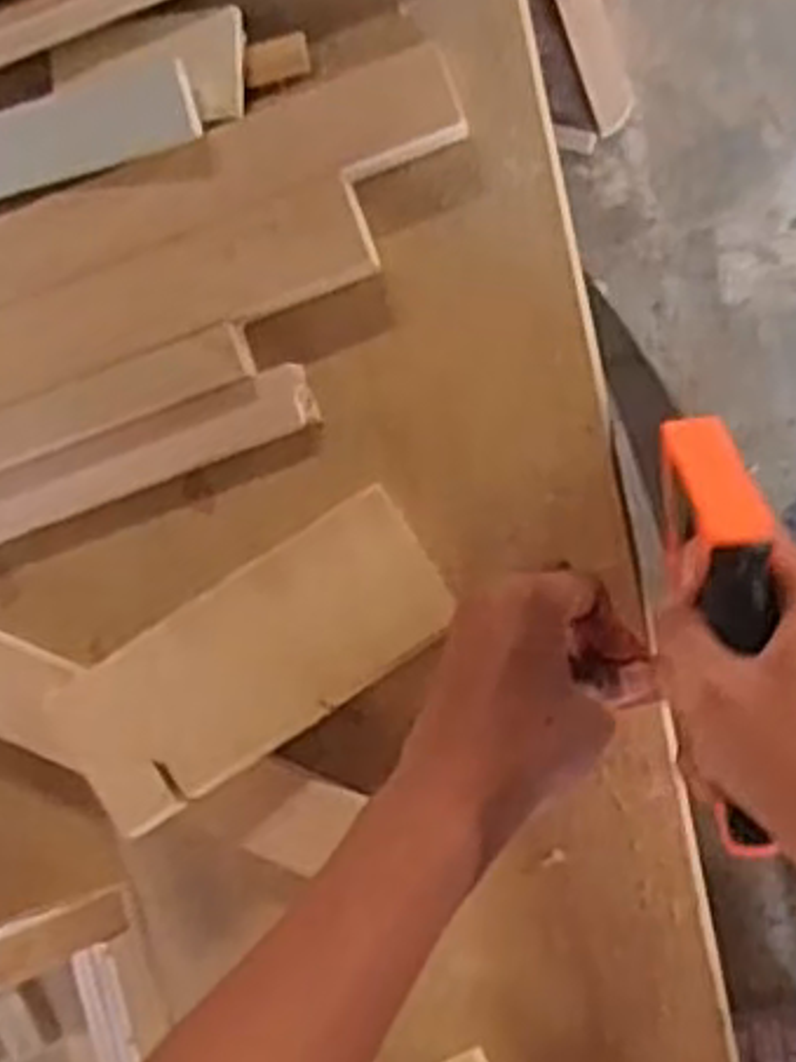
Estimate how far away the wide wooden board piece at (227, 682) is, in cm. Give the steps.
Edge pixels: (81, 772), (424, 547)
True size ≈ 17.2 cm
Apparent size = √((424 - 81)² + (772 - 547)²) = 410 px
Focal length ≈ 1350 px
Distance = focal length × true size / apparent size = 1350 × 17.2 / 410 = 56.6 cm
